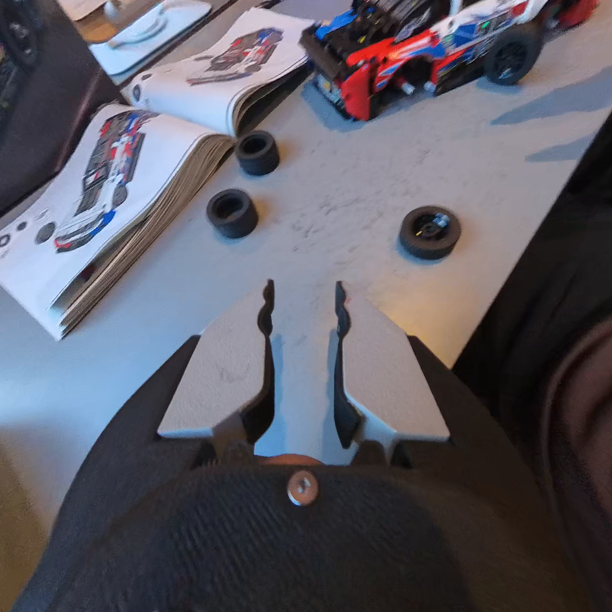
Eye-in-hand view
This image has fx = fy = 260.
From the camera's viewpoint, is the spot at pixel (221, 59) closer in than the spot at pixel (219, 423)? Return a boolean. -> false
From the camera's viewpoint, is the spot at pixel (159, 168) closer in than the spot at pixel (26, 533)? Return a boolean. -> false
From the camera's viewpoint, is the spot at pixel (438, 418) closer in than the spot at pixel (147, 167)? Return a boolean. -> true
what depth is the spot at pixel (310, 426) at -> around 0.169 metres
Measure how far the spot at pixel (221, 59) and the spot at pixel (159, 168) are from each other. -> around 0.229 metres
